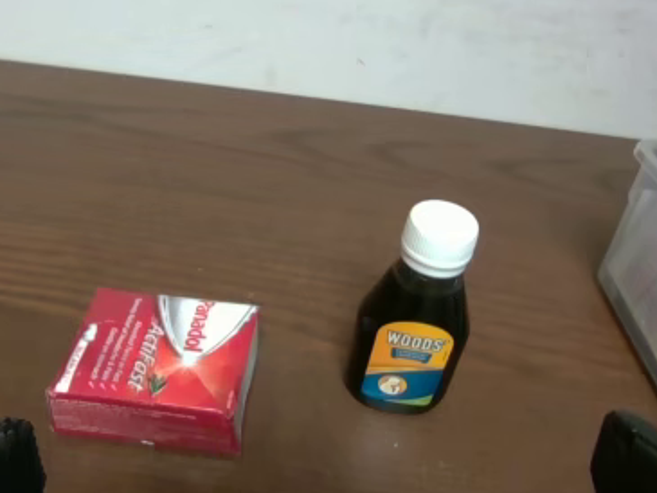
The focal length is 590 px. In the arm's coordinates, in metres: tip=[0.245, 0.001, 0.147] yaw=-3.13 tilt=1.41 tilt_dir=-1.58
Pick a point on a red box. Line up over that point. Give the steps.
Red box: pixel (152, 382)
Spot straight below the gripper: below the image
Gap right in the image ≈ -0.052 m
Gap up in the image ≈ 0.117 m
Image right, in the arm's axes = (cos(yaw), sin(yaw)) = (cos(-3.13), sin(-3.13)) = (-1.000, -0.012)
Image up, in the arm's axes = (-sin(yaw), cos(yaw)) = (0.012, -1.000)
Move = gap right × image right + gap up × image up = -0.052 × (-1.000, -0.012) + 0.117 × (0.012, -1.000) = (0.053, -0.116) m
New position = tip + move = (0.245, 0.001) + (0.053, -0.116) = (0.298, -0.115) m
Length of the move = √(0.053² + (-0.116)²) = 0.128 m
Lined up already (within 0.02 m)? 0.128 ≥ 0.02, so no
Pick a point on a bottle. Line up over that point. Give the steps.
Bottle: pixel (413, 328)
Spot straight below the gripper: below the image
Gap right in the image ≈ 0.062 m
Gap up in the image ≈ 0.132 m
Image right, in the arm's axes = (cos(yaw), sin(yaw)) = (cos(-3.13), sin(-3.13)) = (-1.000, -0.012)
Image up, in the arm's axes = (-sin(yaw), cos(yaw)) = (0.012, -1.000)
Move = gap right × image right + gap up × image up = 0.062 × (-1.000, -0.012) + 0.132 × (0.012, -1.000) = (-0.060, -0.133) m
New position = tip + move = (0.245, 0.001) + (-0.060, -0.133) = (0.185, -0.132) m
Length of the move = √((-0.060)² + (-0.133)²) = 0.146 m
Lined up already (within 0.02 m)? 0.146 ≥ 0.02, so no
